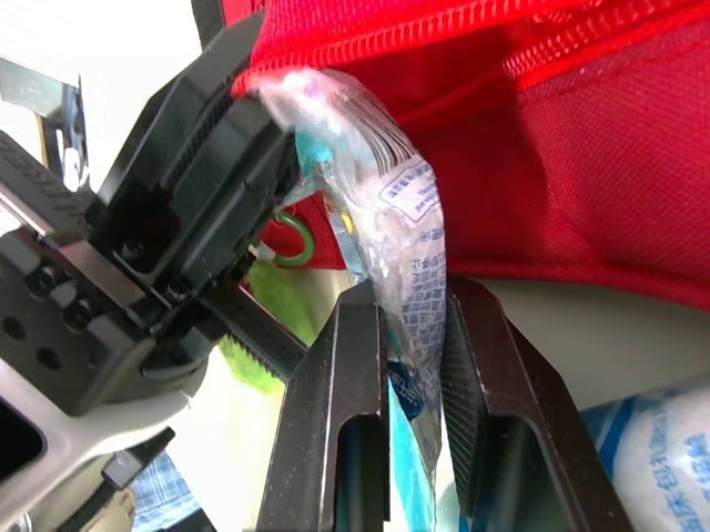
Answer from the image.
[request] What's the distance from my viewpoint to point (18, 431)?
[reply] 8.7 cm
[request] What is the depth value of point (324, 24)?
[reply] 7.0 cm
[request] How far off is point (253, 174) from whoever took this picture?
[reply] 8.2 cm
[request] Looking at this photo, is point (75, 421) farther from the camera than point (384, 256)?
[reply] yes
[request] What is the depth value of point (185, 272)?
[reply] 9.7 cm
[request] How much distance separates the camera from point (43, 384)?
[reply] 8.7 cm
[request] What's the spatial distance between point (18, 431) and point (324, 24)?
[reply] 9.9 cm
